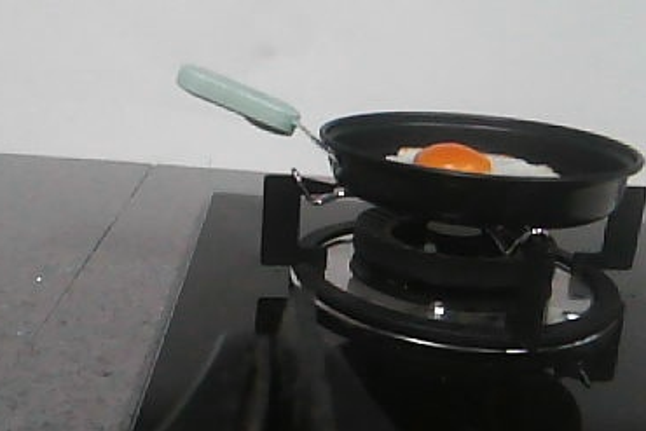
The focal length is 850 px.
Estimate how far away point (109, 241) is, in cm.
53.7
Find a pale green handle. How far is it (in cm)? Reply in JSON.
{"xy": [266, 110], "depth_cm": 41.6}
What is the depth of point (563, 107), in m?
0.732
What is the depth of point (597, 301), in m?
0.454
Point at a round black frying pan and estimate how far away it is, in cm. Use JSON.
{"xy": [556, 149], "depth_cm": 49.7}
